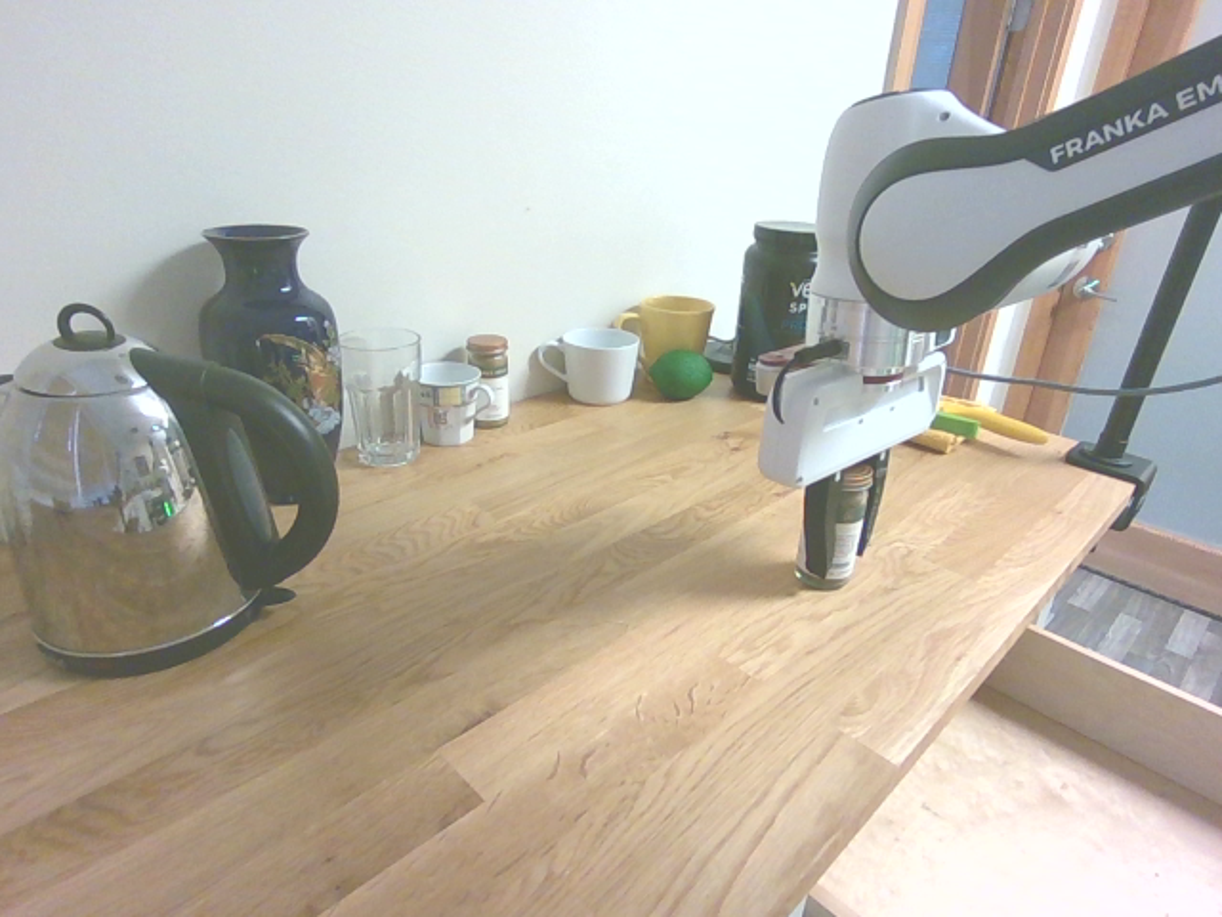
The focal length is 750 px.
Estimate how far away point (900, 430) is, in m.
0.599
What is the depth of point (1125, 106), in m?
0.324
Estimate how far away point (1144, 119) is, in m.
0.320
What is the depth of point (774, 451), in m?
0.526
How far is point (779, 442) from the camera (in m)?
0.521
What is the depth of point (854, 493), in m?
0.628
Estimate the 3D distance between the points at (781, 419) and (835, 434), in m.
0.049
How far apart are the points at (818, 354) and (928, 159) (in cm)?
16.1
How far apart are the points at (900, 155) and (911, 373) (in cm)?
22.6
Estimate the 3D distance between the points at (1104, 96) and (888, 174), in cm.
9.7
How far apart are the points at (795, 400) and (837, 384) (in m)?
0.037
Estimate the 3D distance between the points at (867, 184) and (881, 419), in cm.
21.3
